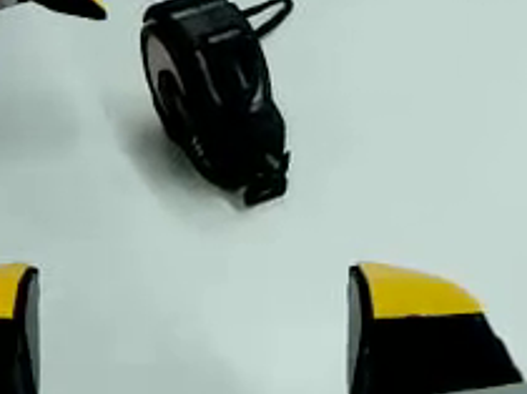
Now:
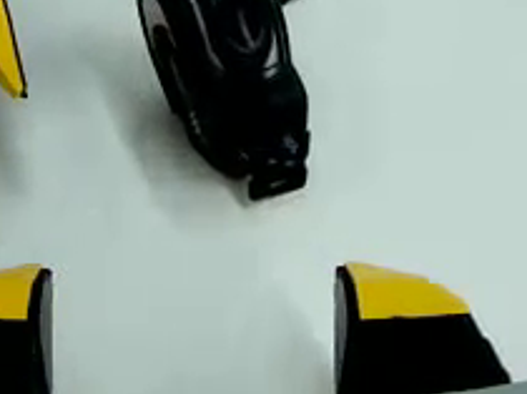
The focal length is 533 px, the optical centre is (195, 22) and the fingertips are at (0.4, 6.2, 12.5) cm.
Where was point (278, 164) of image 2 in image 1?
[265, 177]
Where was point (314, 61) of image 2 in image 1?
[286, 94]
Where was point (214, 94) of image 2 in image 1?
[209, 122]
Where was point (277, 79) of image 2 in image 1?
[260, 111]
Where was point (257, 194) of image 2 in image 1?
[251, 201]
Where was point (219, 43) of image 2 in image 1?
[221, 87]
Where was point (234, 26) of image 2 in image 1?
[232, 73]
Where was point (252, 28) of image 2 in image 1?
[245, 74]
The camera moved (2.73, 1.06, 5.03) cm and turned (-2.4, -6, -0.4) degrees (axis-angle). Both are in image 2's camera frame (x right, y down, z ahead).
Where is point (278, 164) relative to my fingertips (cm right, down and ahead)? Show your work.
Match in image 1: (265, 177)
Lens distortion: small
Without the rotation = (265, 177) rotated by (2.4, 6, 0.4) degrees = (321, 156)
Shift in x = 321 - 278 = 43 px
Pixels from centre = 321 - 195 = 126 px
Depth = (focal length * move right - pixels from centre * move ahead) / shift = (533 * 2.73 - 126 * 5.03) / 43 = (1455.09 - 633.78) / 43 = 821.31 / 43 = 19.1 cm
Right of the camera: about 3.1 cm
Down from the camera: about 5.3 cm
Offset = (right, down, depth) - fingertips = (3.1, 5.3, 19.1) - (0.4, 6.2, 12.5) = (2.7, -0.9, 6.6) cm
If I closed now, would that point be between the fingertips? no
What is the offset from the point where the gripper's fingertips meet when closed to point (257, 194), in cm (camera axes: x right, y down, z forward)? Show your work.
Match in image 1: (251, 201)
Lens distortion: small
Without the rotation = (251, 201) rotated by (2.4, 6, 0.4) degrees = (306, 180)
Shift in x = 306 - 257 = 49 px
Pixels from centre = 306 - 195 = 111 px
Depth = (focal length * move right - pixels from centre * move ahead) / shift = (533 * 2.73 - 111 * 5.03) / 49 = (1455.09 - 558.33) / 49 = 896.76 / 49 = 18.3 cm
Right of the camera: about 2.2 cm
Down from the camera: about 6.2 cm
Offset = (right, down, depth) - fingertips = (2.2, 6.2, 18.3) - (0.4, 6.2, 12.5) = (1.8, 0.0, 5.8) cm
If I closed now, would that point be between the fingertips? no
